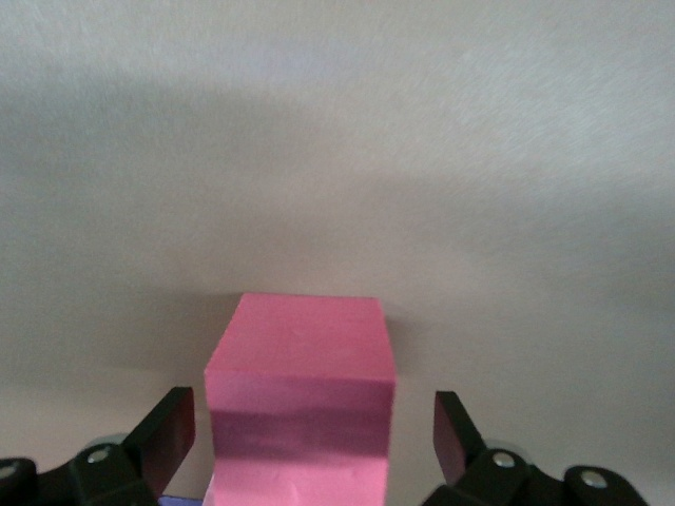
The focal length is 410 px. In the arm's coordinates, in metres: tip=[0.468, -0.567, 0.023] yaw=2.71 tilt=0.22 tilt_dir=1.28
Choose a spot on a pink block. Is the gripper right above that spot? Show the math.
Pink block: at (301, 385)
Going straight down, the gripper lands at: (315, 411)
Gap right in the picture ≈ -0.002 m
Gap up in the picture ≈ 0.035 m
Picture right, in the arm's axes = (cos(yaw), sin(yaw)) = (cos(2.71), sin(2.71)) = (-0.908, 0.418)
Picture up, in the arm's axes = (-sin(yaw), cos(yaw)) = (-0.418, -0.908)
Move = gap right × picture right + gap up × picture up = -0.002 × (-0.908, 0.418) + 0.035 × (-0.418, -0.908) = (-0.013, -0.033) m
Target = tip + move = (0.468, -0.567) + (-0.013, -0.033) = (0.455, -0.600) m
Distance to move = √((-0.013)² + (-0.033)²) = 0.035 m
Lined up (within 0.02 m)? 0.035 ≥ 0.02, so no
